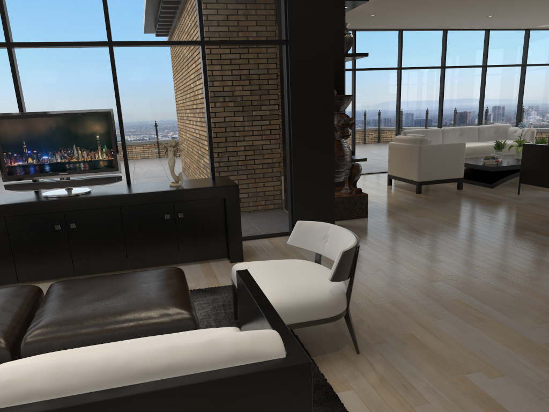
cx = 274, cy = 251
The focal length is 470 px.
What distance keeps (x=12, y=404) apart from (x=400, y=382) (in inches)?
73.9

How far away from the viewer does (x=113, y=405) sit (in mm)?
1138

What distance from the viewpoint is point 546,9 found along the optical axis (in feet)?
25.5

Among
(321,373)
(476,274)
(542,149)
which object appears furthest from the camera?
(542,149)

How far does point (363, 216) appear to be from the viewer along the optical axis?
19.8 ft

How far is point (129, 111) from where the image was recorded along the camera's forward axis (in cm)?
463

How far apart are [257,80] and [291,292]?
307cm

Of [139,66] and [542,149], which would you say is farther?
[542,149]

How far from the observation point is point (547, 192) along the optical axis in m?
7.09

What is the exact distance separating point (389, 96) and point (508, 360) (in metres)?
7.87

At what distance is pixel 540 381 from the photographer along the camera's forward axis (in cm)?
242

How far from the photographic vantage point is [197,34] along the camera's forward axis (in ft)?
15.1

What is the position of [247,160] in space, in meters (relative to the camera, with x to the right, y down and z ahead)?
(-0.28, -0.98, 5.07)

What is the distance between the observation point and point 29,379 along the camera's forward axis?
115 centimetres

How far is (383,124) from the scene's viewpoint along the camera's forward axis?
31.5 feet

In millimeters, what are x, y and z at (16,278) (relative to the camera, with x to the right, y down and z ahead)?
(-2236, 232, 4100)

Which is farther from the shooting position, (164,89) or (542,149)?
(542,149)

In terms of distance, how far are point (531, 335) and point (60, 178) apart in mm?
3895

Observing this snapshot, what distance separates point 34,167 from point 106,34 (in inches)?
55.8

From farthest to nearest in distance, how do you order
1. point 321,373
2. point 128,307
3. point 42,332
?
point 321,373, point 128,307, point 42,332

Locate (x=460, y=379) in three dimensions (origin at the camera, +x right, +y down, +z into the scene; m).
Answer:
(0.97, 0.67, 2.47)

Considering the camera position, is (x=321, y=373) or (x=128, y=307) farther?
(x=321, y=373)

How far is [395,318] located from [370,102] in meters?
7.19
